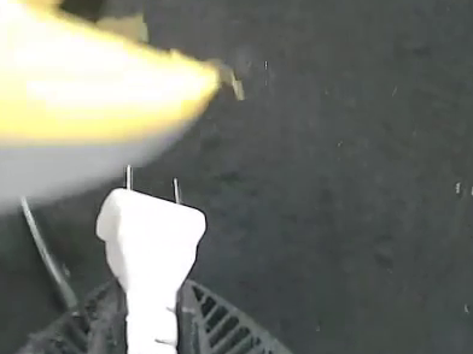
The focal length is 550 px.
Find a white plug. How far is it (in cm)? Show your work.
Location: (150, 234)
Endpoints: (126, 336), (157, 198)
Size in the image = √((157 − 126)² + (336 − 198)²) = 141 px
True size ≈ 3.2 cm
Depth = focal length × true size ÷ size in the image = 550 × 3.2 ÷ 141 = 12.5 cm
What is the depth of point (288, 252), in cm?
19.5
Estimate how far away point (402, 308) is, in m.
0.194
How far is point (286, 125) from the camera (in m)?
0.210
